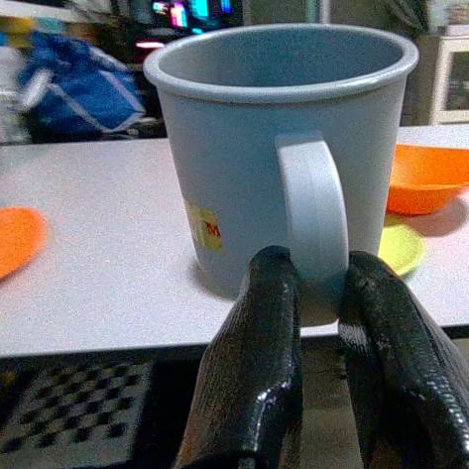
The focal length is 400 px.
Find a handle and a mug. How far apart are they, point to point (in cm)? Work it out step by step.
Handle: at (314, 198), depth: about 8.4 cm
Mug: at (281, 113), depth: about 9.5 cm
Difference in the image plane: about 2.2 cm
Depth difference = 9.5 - 8.4 = 1.1 cm
Total distance = sqrt(difference in the image plane^2 + depth difference^2) = sqrt(2.2^2 + 1.1^2) = 2.5 cm
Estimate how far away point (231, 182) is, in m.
0.112
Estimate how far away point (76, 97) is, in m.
0.968
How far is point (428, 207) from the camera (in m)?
0.466
